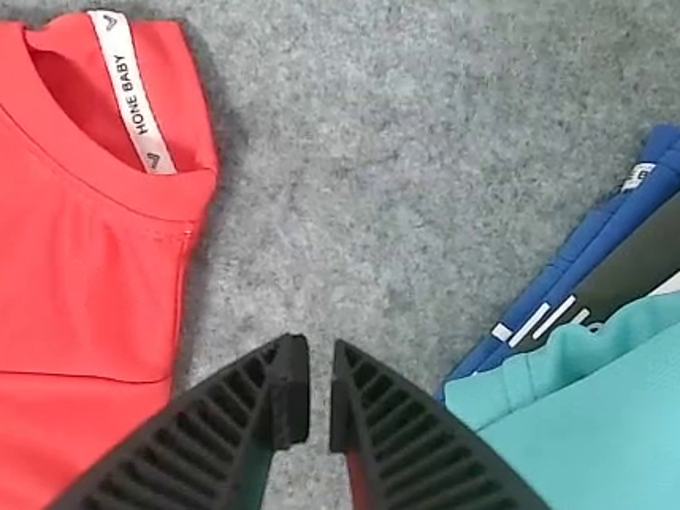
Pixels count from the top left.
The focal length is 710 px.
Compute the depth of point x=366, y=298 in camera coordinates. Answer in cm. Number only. 25.5
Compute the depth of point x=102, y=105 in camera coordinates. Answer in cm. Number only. 23.1
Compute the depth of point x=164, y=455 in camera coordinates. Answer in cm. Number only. 9.9
